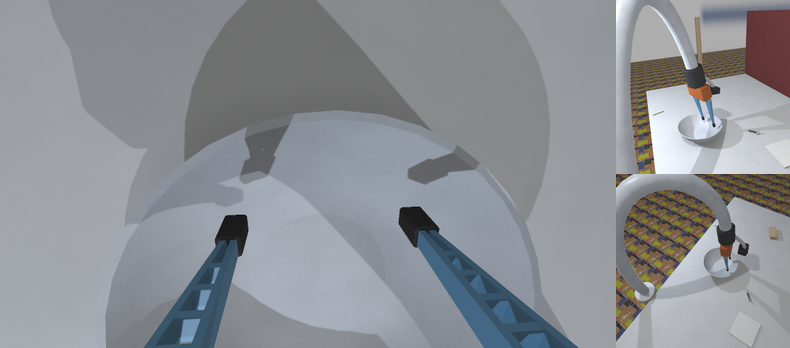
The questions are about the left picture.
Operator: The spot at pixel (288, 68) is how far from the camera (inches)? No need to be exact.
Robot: It's roughly 5 in from the lens.
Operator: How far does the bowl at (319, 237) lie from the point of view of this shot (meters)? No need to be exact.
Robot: The depth is 0.15 m.
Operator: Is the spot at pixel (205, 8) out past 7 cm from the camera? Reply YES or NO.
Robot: YES
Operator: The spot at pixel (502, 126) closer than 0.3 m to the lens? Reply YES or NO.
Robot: YES
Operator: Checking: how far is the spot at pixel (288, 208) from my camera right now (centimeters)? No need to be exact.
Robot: Maybe 14 cm.
